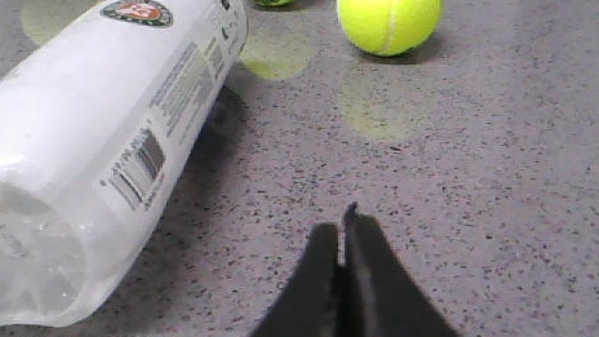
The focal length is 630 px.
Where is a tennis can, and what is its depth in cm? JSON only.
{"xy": [92, 134], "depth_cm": 20.0}
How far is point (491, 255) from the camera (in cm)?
24.3
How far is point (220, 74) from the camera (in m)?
0.307
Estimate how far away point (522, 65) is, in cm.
40.9
